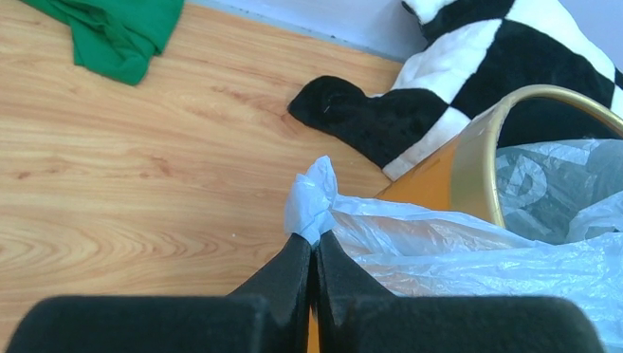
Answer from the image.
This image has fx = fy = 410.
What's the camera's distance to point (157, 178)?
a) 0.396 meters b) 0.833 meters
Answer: a
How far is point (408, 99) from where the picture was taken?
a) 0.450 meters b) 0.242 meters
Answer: a
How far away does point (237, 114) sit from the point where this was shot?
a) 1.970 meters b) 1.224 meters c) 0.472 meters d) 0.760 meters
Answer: c
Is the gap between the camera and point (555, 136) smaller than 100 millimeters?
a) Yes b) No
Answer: b
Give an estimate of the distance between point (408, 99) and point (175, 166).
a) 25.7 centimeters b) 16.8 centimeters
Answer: a
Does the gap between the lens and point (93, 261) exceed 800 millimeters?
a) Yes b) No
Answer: b
